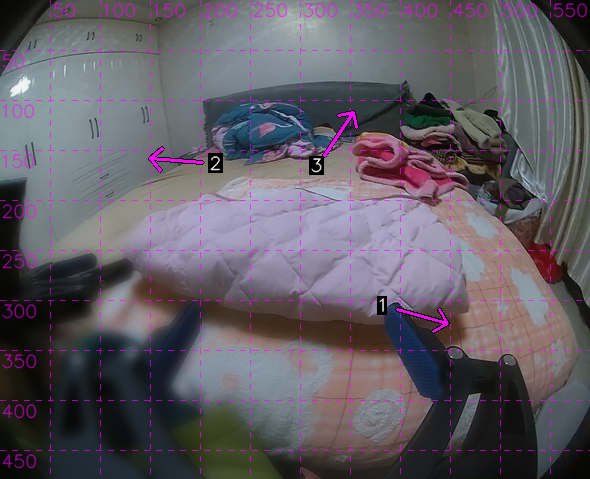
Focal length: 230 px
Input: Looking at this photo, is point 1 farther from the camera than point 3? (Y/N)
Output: N.
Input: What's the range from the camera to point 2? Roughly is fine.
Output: 2.3 m.
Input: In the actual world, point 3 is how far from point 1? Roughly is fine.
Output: 2.1 m.
